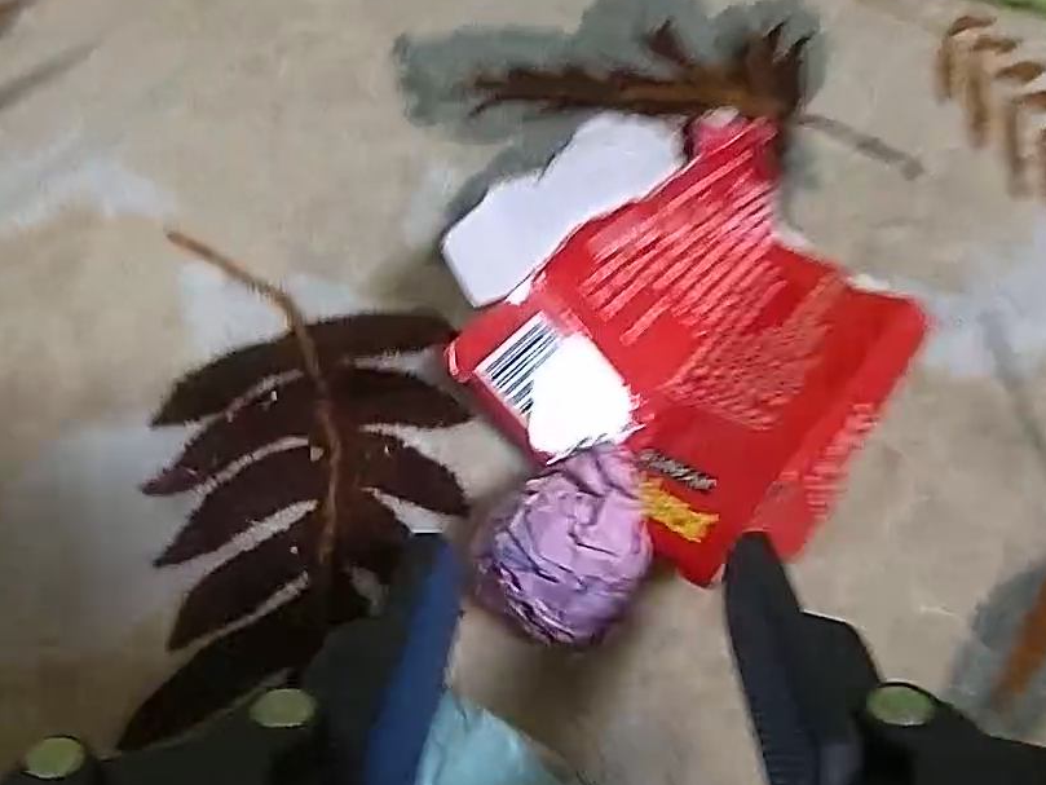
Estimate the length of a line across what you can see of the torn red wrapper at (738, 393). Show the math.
Physical span: about 7.4 cm
Edge pixels: (588, 221), (833, 502)
Apparent span = sqrt((833 - 588)^2 + (502 - 221)^2) = 373 px
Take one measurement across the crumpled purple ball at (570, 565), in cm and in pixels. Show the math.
Physical span: about 2.9 cm
Edge pixels: (528, 480), (604, 632)
Apparent span = sqrt((604 - 528)^2 + (632 - 480)^2) = 170 px
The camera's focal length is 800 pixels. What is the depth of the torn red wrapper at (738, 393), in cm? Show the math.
Depth = focal length * physical span / apparent span = 800 * 7.4 / 373 = 15.9 cm
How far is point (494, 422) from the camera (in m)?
0.156
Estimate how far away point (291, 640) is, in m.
0.124
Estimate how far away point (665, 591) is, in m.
0.146
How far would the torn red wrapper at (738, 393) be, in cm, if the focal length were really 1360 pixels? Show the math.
Depth = focal length * physical span / apparent span = 1360 * 7.4 / 373 = 27.0 cm
